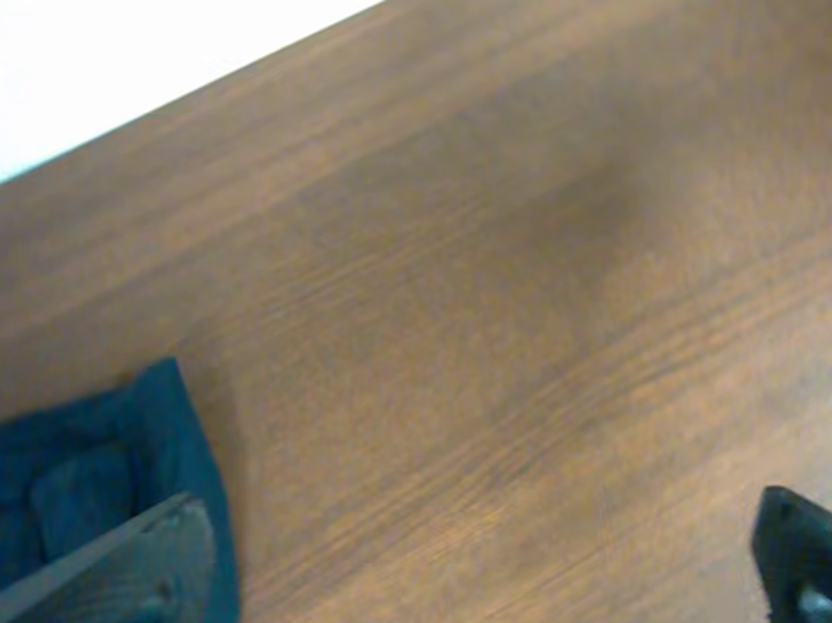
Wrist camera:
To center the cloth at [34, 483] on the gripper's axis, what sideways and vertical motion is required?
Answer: Left: 26.9 centimetres, then down: 16.3 centimetres
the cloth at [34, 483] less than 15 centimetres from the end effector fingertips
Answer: Nope
